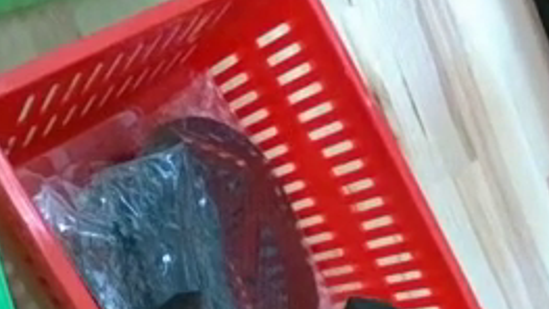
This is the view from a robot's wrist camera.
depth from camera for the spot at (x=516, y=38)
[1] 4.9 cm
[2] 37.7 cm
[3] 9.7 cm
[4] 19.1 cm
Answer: [2] 37.7 cm
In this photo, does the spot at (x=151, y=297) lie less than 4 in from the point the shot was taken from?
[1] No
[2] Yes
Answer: [1] No
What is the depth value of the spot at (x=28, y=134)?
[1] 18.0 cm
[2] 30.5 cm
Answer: [1] 18.0 cm
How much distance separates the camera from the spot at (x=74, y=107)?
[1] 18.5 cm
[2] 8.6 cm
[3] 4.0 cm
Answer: [1] 18.5 cm
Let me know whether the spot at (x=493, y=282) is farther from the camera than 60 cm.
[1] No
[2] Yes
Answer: [1] No
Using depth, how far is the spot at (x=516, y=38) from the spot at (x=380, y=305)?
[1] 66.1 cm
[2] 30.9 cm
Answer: [2] 30.9 cm
